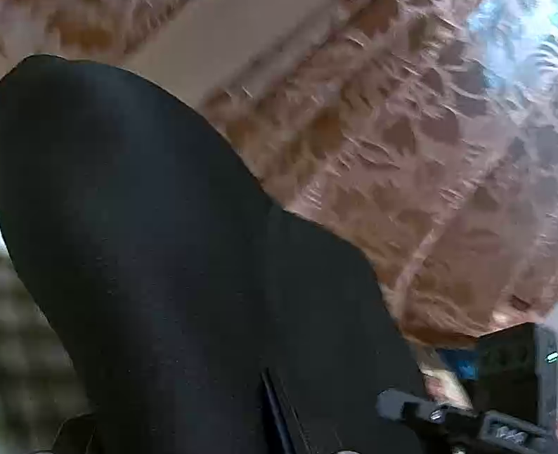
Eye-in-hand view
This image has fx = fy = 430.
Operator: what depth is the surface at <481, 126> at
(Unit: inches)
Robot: About 20.3 inches from the camera.
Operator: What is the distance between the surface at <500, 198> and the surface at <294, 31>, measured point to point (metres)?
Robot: roughly 0.413 metres
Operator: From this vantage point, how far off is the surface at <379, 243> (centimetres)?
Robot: 63.2 centimetres.
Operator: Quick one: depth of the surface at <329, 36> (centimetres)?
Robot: The camera is 40.8 centimetres from the surface at <329, 36>.
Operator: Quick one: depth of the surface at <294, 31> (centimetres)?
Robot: Looks like 38.1 centimetres.
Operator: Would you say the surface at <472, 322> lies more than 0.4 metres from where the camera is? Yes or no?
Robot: Yes
